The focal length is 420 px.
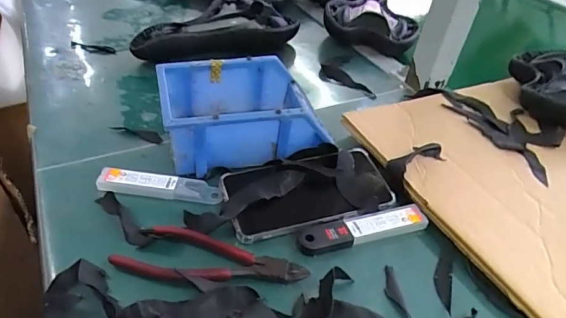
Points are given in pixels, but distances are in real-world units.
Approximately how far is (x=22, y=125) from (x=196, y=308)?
64.8cm

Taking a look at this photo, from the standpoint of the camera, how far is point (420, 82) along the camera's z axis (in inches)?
24.53

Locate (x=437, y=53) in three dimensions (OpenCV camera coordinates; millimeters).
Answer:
(199, -138, 582)

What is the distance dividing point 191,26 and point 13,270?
0.444 m

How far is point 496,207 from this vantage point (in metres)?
0.437

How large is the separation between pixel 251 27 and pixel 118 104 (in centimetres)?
25.2

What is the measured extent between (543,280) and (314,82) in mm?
389

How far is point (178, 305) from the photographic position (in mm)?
331

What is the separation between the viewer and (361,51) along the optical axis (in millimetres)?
726

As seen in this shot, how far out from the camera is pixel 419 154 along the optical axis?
47.9cm

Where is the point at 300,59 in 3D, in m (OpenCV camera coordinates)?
(0.026, -0.165, 0.721)

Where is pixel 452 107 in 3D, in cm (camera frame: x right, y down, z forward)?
(21.7, -6.5, 57.5)

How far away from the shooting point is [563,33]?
5.102ft

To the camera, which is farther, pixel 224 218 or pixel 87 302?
pixel 224 218

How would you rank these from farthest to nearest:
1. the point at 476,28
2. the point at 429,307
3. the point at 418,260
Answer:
the point at 476,28, the point at 418,260, the point at 429,307

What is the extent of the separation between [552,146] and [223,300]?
0.430m

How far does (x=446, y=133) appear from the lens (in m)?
0.533

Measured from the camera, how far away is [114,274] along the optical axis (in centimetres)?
35.0

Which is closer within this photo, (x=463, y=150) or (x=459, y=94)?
(x=463, y=150)

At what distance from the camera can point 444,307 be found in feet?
1.194

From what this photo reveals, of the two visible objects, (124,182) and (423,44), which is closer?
(124,182)

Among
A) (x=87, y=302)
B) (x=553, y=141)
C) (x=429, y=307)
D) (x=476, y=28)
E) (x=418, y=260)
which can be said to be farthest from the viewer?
(x=476, y=28)

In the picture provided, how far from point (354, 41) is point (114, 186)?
48.3 centimetres
